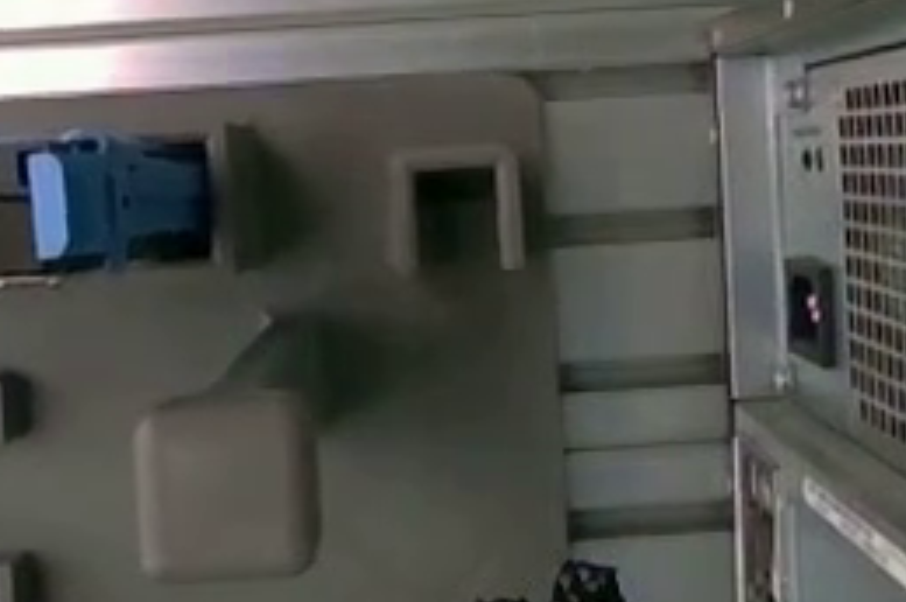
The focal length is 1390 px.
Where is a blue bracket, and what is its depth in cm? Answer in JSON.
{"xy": [113, 197], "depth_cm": 22.6}
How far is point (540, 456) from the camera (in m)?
0.367
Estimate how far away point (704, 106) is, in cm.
37.6
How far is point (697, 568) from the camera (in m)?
0.372
